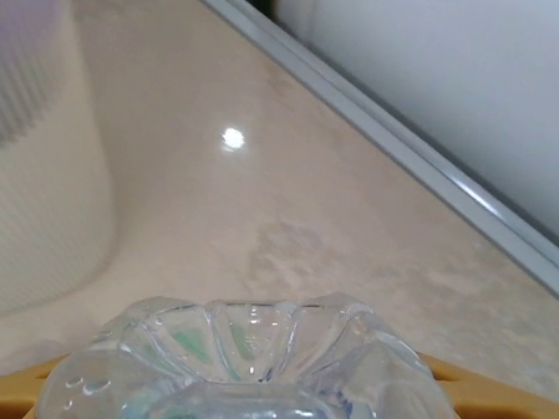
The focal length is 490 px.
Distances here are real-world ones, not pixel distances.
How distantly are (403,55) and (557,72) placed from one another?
16.0 centimetres

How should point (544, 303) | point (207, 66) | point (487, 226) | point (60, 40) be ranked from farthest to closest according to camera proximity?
point (207, 66) > point (487, 226) > point (544, 303) > point (60, 40)

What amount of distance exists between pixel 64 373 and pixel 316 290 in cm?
35.4

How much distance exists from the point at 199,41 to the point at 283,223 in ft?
0.841

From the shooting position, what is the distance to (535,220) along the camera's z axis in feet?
1.714

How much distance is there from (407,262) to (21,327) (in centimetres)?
32.6

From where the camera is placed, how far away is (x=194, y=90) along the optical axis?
0.522 meters

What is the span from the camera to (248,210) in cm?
45.1

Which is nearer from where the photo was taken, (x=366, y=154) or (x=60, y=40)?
(x=60, y=40)

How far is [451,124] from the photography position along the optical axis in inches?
21.20

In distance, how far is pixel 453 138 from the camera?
546 mm

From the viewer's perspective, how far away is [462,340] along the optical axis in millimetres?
406

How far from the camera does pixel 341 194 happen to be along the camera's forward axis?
0.468m

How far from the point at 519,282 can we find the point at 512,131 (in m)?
0.148

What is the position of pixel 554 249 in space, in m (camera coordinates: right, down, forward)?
(0.249, 0.036, 0.463)

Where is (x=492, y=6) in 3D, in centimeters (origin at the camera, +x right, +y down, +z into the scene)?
(18.4, -17.6, 43.2)

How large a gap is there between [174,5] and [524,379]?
53.8cm

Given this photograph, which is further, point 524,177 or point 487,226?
point 524,177

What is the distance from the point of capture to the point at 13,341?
37.3 centimetres

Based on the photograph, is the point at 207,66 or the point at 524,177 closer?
the point at 524,177

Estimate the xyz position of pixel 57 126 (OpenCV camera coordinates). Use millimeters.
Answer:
(-121, -46, 259)

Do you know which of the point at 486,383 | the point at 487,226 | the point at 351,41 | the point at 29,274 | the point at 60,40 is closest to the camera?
the point at 486,383

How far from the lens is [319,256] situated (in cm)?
43.3
